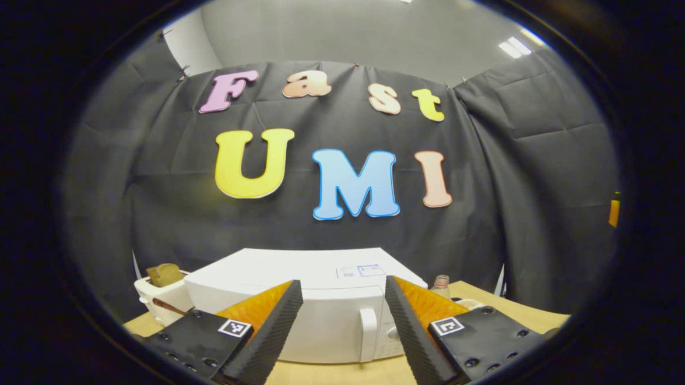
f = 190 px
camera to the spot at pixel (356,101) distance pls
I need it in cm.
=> 86.2 cm.
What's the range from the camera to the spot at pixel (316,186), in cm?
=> 75.1 cm.
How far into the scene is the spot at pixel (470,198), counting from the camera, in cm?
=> 81.9 cm.
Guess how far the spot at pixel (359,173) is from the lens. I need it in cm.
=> 79.7 cm.
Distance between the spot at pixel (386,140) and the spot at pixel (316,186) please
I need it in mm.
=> 418 mm.
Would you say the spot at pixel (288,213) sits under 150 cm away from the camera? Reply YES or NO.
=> YES.
